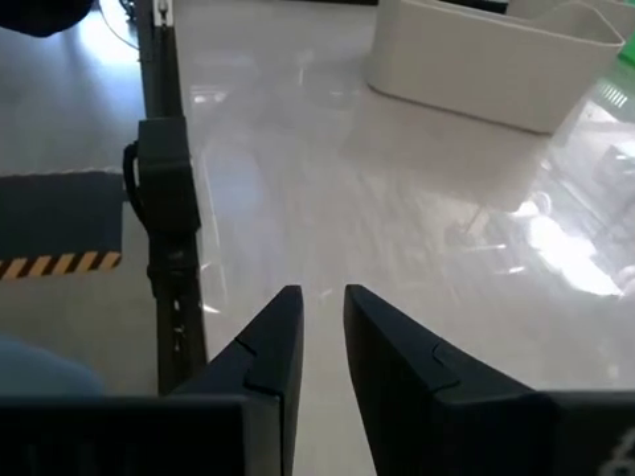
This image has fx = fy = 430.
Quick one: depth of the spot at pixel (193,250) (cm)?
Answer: 22.6 centimetres
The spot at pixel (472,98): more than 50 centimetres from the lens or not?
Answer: nope
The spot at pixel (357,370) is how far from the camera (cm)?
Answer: 9.6 centimetres
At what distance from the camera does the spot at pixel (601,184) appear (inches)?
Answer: 13.8 inches
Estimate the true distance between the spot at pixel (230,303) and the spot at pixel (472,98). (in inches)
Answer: 11.4 inches
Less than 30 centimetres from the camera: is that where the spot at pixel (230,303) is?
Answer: yep
